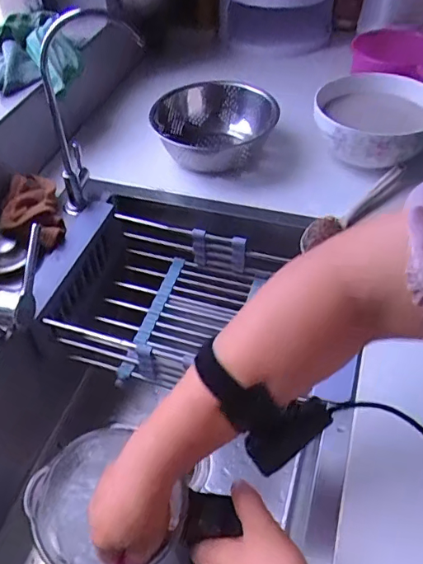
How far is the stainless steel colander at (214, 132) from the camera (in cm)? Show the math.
Edges: (148, 115), (280, 115)
Real span ≈ 20.2 cm
Apparent span = 280 - 148 = 132 px
Focal length ≈ 490 px
Depth = focal length * real span / apparent span = 490 * 20.2 / 132 = 75.0 cm
